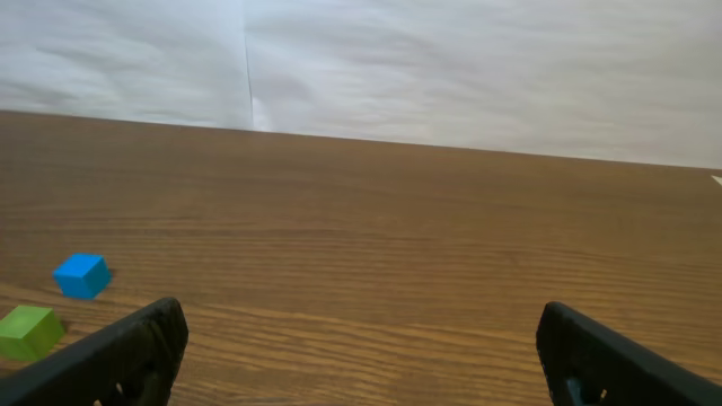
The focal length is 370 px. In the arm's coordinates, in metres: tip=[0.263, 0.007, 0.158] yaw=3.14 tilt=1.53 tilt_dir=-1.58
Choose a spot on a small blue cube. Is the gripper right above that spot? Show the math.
Small blue cube: at (81, 275)
Going straight down, the gripper lands: below the image
Error right in the image: about -0.227 m
Error up in the image: about 0.160 m
Image right, in the arm's axes = (cos(yaw), sin(yaw)) = (cos(3.14), sin(3.14)) = (-1.000, 0.002)
Image up, in the arm's axes = (-sin(yaw), cos(yaw)) = (-0.002, -1.000)
Move = error right * image right + error up * image up = -0.227 * (-1.000, 0.002) + 0.160 * (-0.002, -1.000) = (0.227, -0.160) m
Goal = tip + move = (0.263, 0.007) + (0.227, -0.160) = (0.490, -0.153) m
Length of the move = sqrt(0.227^2 + (-0.160)^2) = 0.278 m
Lined up (within 0.02 m)? 0.278 >= 0.02, so no
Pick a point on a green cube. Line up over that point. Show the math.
Green cube: at (31, 328)
Going straight down, the gripper lands: below the image
Error right in the image: about -0.223 m
Error up in the image: about 0.103 m
Image right, in the arm's axes = (cos(yaw), sin(yaw)) = (cos(3.14), sin(3.14)) = (-1.000, 0.002)
Image up, in the arm's axes = (-sin(yaw), cos(yaw)) = (-0.002, -1.000)
Move = error right * image right + error up * image up = -0.223 * (-1.000, 0.002) + 0.103 * (-0.002, -1.000) = (0.223, -0.103) m
Goal = tip + move = (0.263, 0.007) + (0.223, -0.103) = (0.486, -0.096) m
Length of the move = sqrt(0.223^2 + (-0.103)^2) = 0.246 m
Lined up before moving (within 0.02 m)? 0.246 >= 0.02, so no
